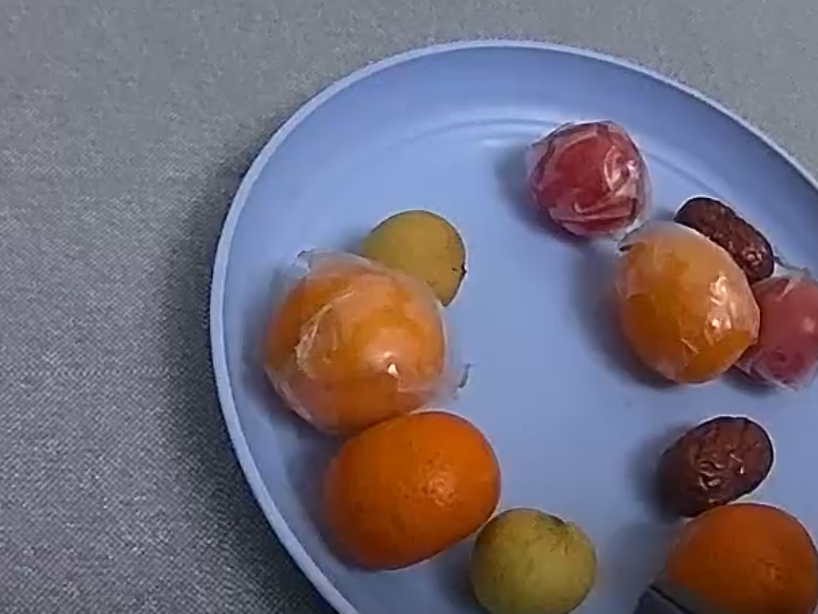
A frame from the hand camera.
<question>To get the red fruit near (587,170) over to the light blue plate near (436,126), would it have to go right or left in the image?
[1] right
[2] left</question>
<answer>2</answer>
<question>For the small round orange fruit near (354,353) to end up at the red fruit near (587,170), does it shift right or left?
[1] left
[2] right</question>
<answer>2</answer>
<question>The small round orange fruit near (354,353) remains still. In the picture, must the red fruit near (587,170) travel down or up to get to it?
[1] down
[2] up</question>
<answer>1</answer>
